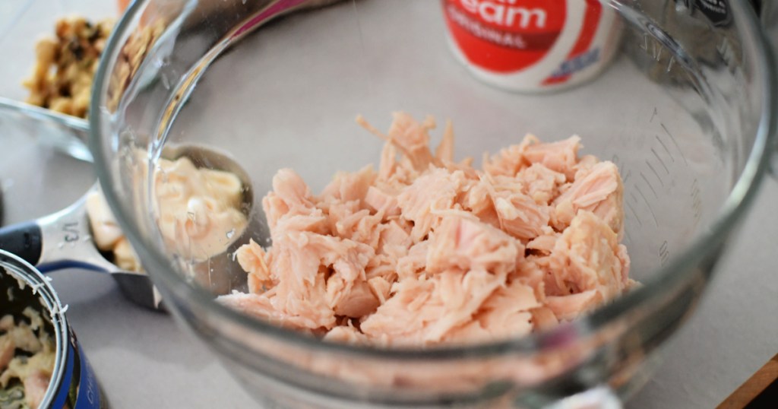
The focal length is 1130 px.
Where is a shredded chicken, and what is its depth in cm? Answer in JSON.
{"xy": [439, 243], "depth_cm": 34.8}
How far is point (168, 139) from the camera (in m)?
0.392
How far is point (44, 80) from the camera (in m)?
0.507
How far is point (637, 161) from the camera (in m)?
0.406
